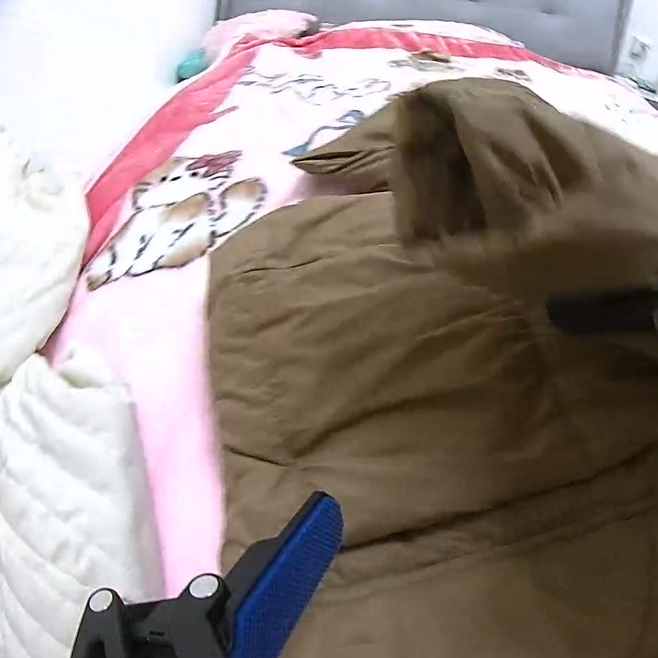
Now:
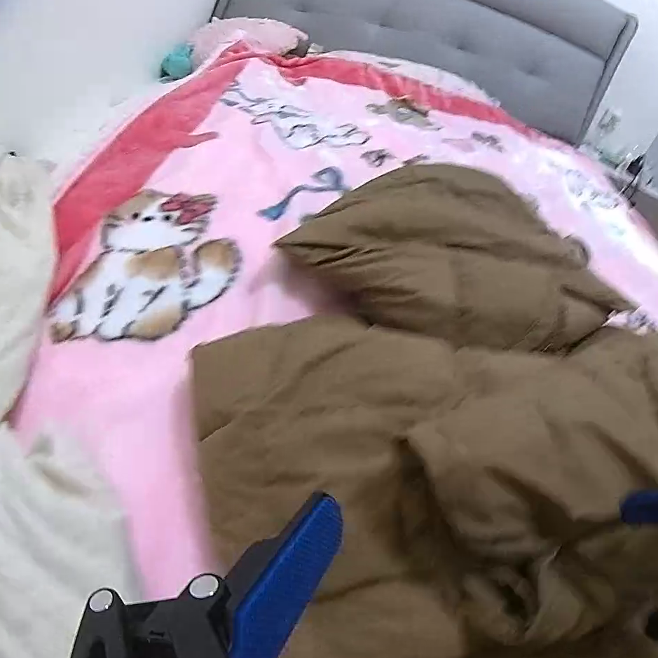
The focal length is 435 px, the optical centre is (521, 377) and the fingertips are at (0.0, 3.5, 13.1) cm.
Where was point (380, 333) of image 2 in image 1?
[378, 195]
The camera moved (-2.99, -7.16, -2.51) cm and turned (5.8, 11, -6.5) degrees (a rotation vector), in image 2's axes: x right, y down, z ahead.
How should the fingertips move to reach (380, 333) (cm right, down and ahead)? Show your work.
In image 1: (378, 195)
Lens distortion: too large to triangulate
Depth by eye ≈ 24.8 cm
Right of the camera ≈ -8.4 cm
Down from the camera ≈ -2.7 cm
From the fingertips = (right, down, depth) - fingertips = (-8.4, -2.7, 24.8) - (0.0, 3.5, 13.1) = (-8.4, -6.2, 11.7) cm
If I closed now, would that point be between the fingertips? no
